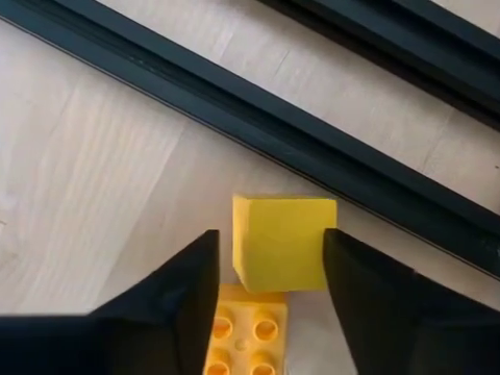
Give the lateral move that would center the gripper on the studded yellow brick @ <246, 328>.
Left 1.1 centimeters

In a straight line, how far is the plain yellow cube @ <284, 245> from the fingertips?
0.5 centimeters

